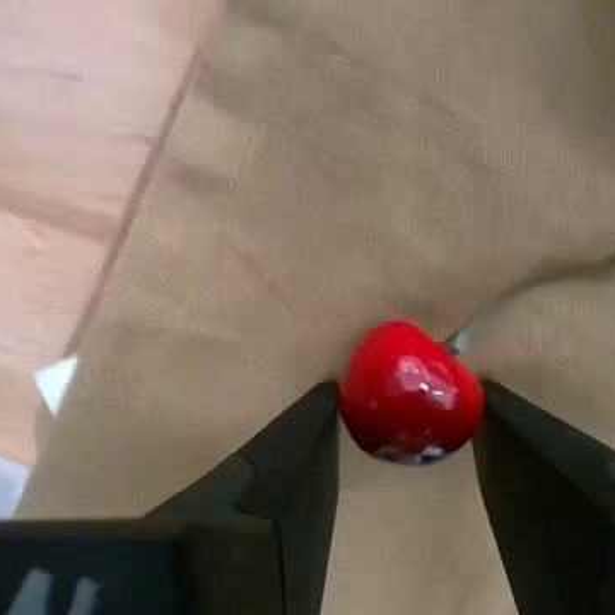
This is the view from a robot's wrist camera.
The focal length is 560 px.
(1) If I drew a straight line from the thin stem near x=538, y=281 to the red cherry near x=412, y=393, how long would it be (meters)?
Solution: approximately 0.03m
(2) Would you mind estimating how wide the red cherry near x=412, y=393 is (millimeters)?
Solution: approximately 25mm
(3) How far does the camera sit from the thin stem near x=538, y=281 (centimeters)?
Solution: approximately 10cm
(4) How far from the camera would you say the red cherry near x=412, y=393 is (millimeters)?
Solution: approximately 93mm
